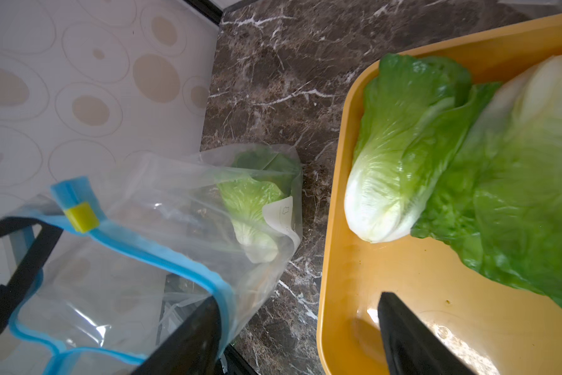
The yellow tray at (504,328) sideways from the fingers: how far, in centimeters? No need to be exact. 20 centimeters to the right
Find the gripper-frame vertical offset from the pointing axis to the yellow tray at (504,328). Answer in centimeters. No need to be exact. 13 centimeters down
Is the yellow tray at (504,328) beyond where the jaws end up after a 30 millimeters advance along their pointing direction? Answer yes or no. yes
